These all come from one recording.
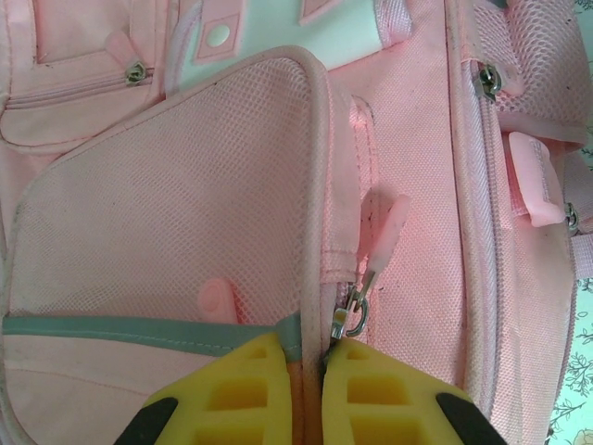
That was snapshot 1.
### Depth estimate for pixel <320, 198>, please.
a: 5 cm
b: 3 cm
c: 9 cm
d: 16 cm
c

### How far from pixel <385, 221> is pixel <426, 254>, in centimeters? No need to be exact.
2 cm

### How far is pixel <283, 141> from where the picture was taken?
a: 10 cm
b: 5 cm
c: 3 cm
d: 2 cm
a

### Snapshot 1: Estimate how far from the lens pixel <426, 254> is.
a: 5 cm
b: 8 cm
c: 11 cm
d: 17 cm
c

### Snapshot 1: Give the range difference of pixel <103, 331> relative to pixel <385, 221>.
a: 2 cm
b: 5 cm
b

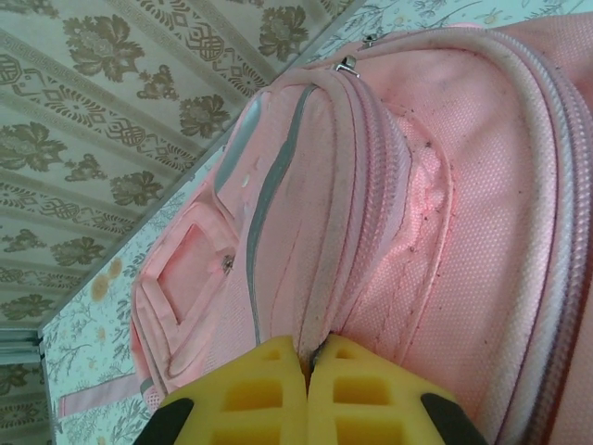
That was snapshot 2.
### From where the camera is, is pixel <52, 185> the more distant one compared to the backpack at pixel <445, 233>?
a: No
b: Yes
b

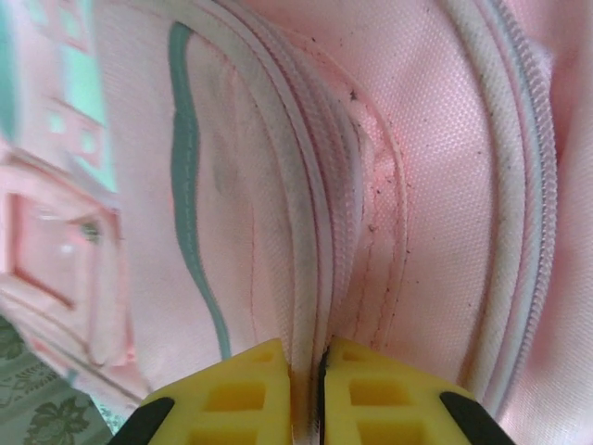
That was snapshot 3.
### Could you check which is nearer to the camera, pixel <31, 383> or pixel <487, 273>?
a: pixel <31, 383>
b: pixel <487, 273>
b

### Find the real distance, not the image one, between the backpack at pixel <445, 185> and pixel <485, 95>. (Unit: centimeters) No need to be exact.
2 cm

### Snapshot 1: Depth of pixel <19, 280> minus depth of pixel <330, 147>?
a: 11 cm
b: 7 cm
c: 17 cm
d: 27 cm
a

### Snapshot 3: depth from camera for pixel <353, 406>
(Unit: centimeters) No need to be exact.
6 cm

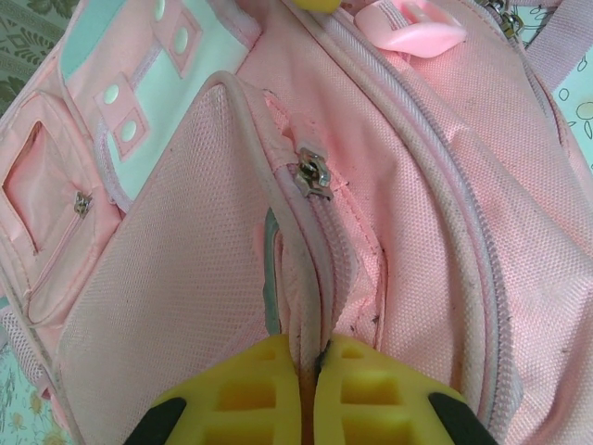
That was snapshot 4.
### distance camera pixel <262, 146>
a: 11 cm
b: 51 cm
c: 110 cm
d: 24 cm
a

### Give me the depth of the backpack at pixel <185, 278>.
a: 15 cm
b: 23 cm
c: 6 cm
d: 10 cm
a

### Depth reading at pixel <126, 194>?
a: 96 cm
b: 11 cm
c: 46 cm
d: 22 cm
d

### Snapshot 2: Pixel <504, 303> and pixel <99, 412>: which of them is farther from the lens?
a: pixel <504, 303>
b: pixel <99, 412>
b

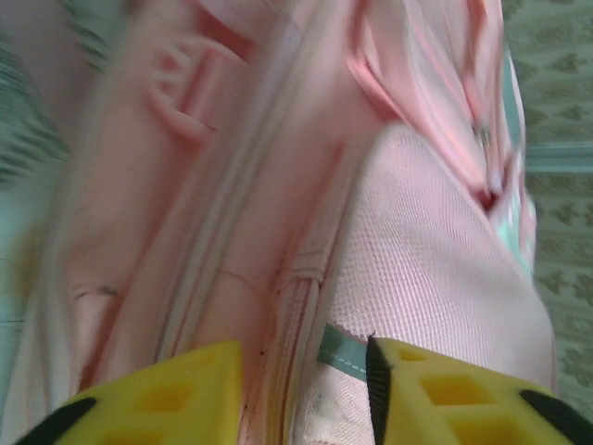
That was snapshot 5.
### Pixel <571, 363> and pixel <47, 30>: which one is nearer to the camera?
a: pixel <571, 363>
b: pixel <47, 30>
b

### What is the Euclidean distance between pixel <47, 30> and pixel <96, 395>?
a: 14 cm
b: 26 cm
a

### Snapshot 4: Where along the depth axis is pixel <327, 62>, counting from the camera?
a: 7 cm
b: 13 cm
b

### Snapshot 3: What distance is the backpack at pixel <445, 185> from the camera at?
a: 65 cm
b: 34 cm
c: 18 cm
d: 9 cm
d

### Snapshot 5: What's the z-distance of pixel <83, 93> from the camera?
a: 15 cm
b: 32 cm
a

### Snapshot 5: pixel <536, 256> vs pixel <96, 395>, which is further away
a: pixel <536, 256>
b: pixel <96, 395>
a

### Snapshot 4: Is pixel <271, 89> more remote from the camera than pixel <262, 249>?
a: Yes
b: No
a

